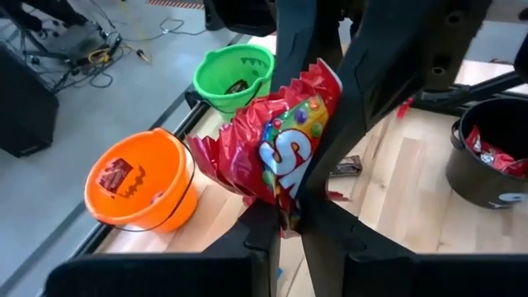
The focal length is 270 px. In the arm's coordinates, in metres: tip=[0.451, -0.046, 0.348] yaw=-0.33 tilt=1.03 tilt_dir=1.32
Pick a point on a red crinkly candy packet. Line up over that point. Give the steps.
Red crinkly candy packet: at (280, 141)
Going straight down, the gripper lands at: (291, 197)
Gap right in the picture ~ -0.001 m
Gap up in the picture ~ -0.001 m
Picture right, in the arm's axes = (cos(yaw), sin(yaw)) = (cos(-0.33), sin(-0.33)) = (0.946, -0.324)
Picture up, in the arm's axes = (-sin(yaw), cos(yaw)) = (0.324, 0.946)
Move = gap right * picture right + gap up * picture up = -0.001 * (0.946, -0.324) + (-0.001) * (0.324, 0.946) = (-0.001, -0.001) m
New position = tip + move = (0.451, -0.046) + (-0.001, -0.001) = (0.450, -0.047) m
Distance to move = sqrt((-0.001)**2 + (-0.001)**2) = 0.001 m
Lined up before moving (within 0.02 m)? 0.001 < 0.02, so yes
